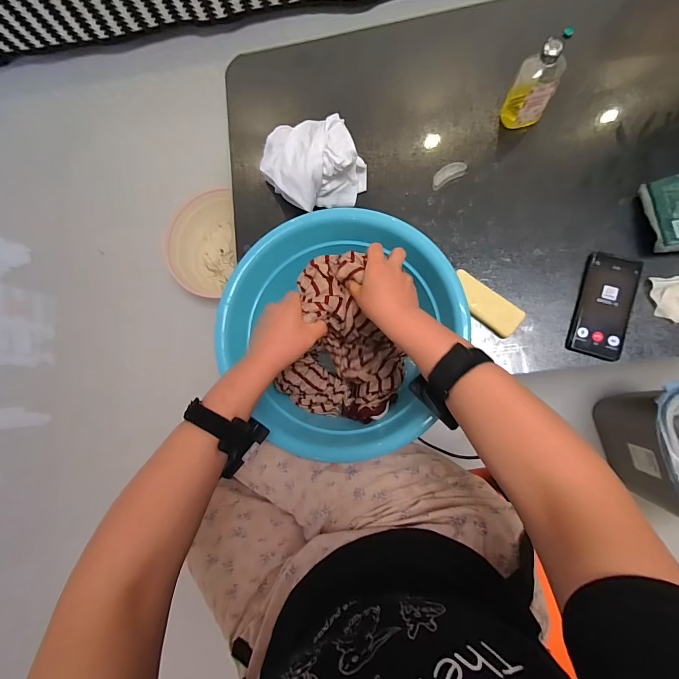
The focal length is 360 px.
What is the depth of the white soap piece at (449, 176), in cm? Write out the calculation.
Opposite edges: (432, 185), (467, 165)
Physical size parallel to the image plane ≈ 7.1 cm
Size in pixels = √((467 − 432)² + (185 − 165)²) = 40 px
Distance = focal length × physical size / size in pixels = 360 × 7.1 / 40 = 63.9 cm
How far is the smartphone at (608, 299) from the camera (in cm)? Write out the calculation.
Opposite edges: (616, 256), (590, 357)
Physical size parallel to the image plane ≈ 16.6 cm
Size in pixels = √((616 − 590)² + (357 − 256)²) = 104 px
Distance = focal length × physical size / size in pixels = 360 × 16.6 / 104 = 57.5 cm
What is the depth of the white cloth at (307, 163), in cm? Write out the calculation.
Opposite edges: (259, 165), (366, 165)
Physical size parallel to the image plane ≈ 18.4 cm
Size in pixels = 366 − 259 = 107 px
Distance = focal length × physical size / size in pixels = 360 × 18.4 / 107 = 61.9 cm
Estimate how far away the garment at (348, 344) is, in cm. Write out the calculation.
Opposite edges: (354, 251), (354, 421)
Physical size parallel to the image plane ≈ 24.6 cm
Size in pixels = 421 − 251 = 170 px
Distance = focal length × physical size / size in pixels = 360 × 24.6 / 170 = 52.1 cm
